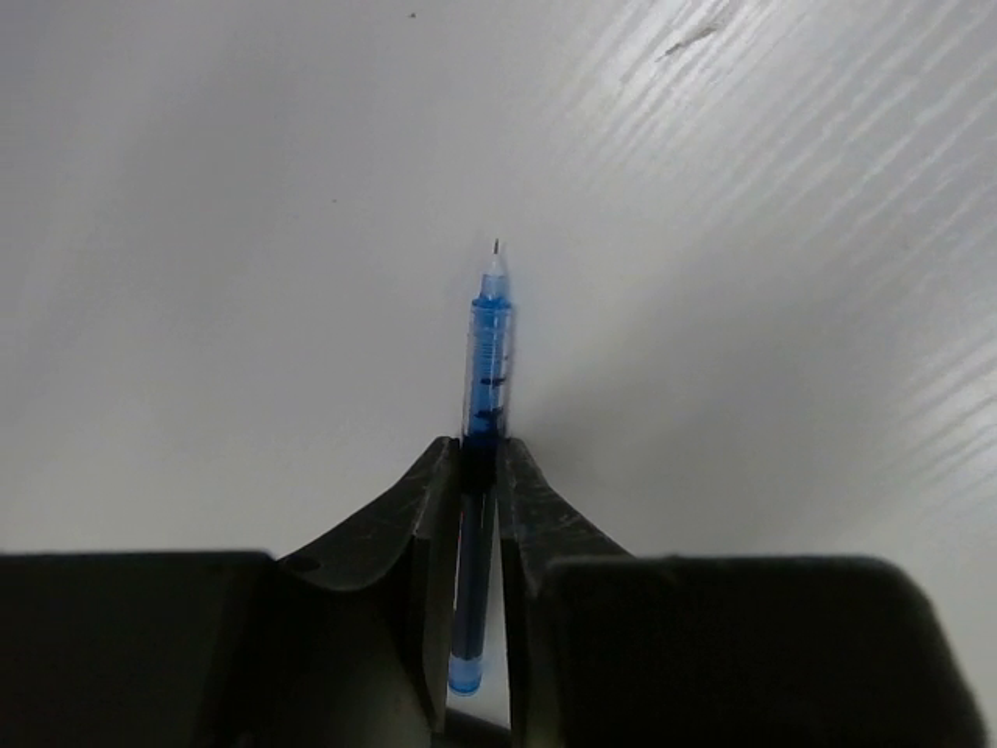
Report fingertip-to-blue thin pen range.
5mm

